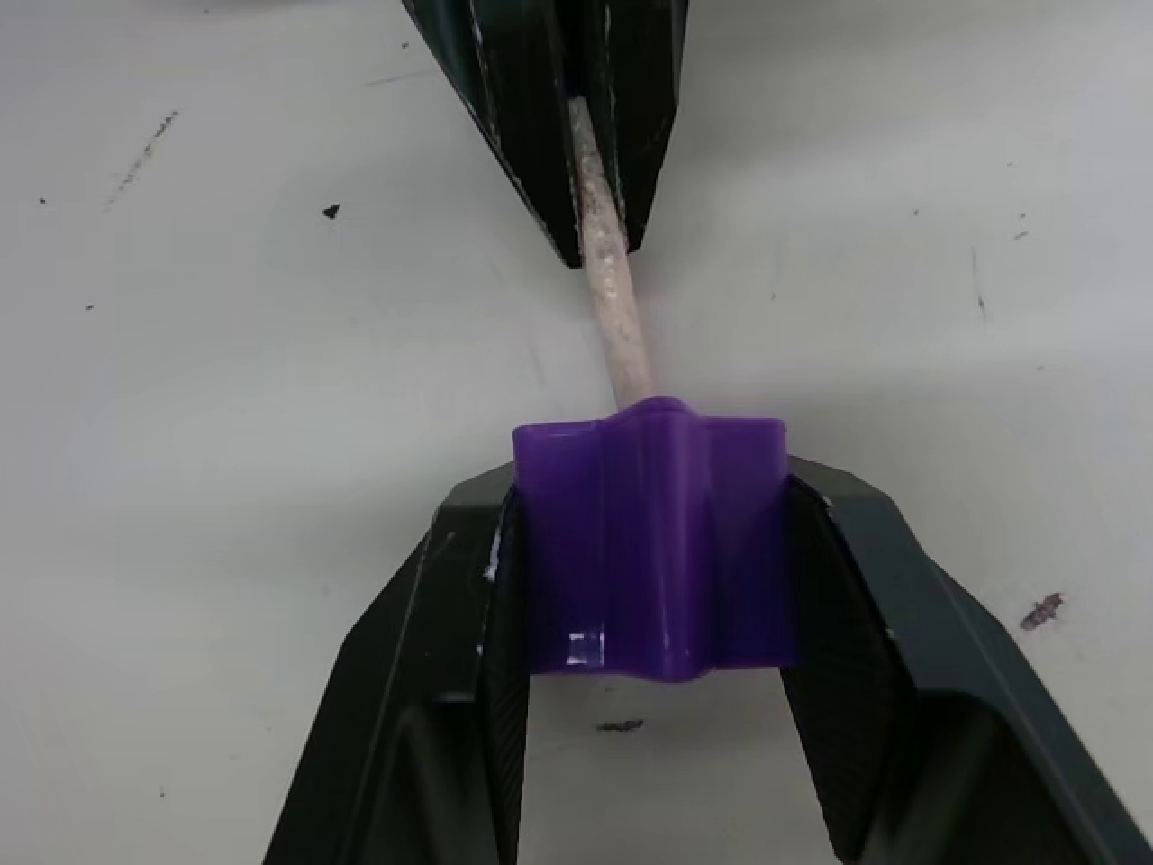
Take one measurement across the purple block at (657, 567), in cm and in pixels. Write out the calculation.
Real size: about 3.0 cm
Endpoints: (649, 399), (663, 682)
Apparent size = sqrt((663 - 649)^2 + (682 - 399)^2) = 283 px
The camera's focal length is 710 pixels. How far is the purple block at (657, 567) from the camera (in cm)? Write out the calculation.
Distance from the camera = focal length * real size / apparent size = 710 * 3.0 / 283 = 7.5 cm
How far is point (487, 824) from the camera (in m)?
0.06
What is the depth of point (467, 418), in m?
0.10
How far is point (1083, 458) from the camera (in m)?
0.10
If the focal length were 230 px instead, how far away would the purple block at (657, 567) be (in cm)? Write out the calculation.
Distance from the camera = focal length * real size / apparent size = 230 * 3.0 / 283 = 2.4 cm
